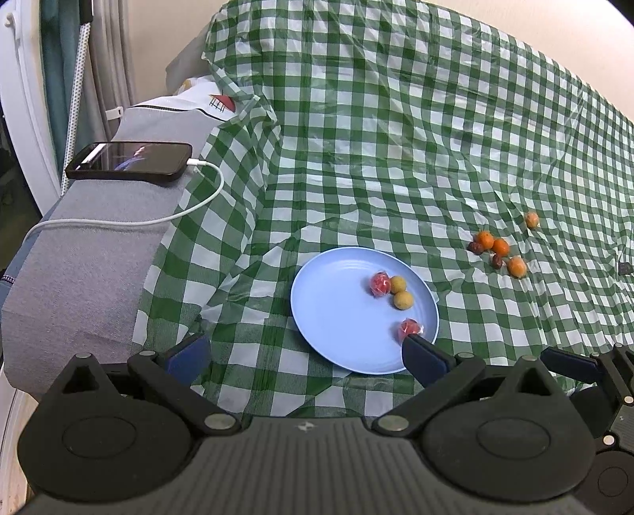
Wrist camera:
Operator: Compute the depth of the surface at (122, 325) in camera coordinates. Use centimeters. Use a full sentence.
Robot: The depth of the surface at (122, 325) is 19.3cm.
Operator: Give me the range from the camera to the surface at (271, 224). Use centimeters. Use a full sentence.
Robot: Seen from the camera, the surface at (271, 224) lies at a depth of 48.6cm.
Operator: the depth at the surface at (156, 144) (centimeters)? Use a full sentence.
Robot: The surface at (156, 144) lies at roughly 31.8cm from the camera.
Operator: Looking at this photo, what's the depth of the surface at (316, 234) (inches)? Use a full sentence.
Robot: Measured from the camera, the surface at (316, 234) is 18.7in away.
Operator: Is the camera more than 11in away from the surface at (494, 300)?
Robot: Yes
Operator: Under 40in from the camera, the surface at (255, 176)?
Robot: Yes
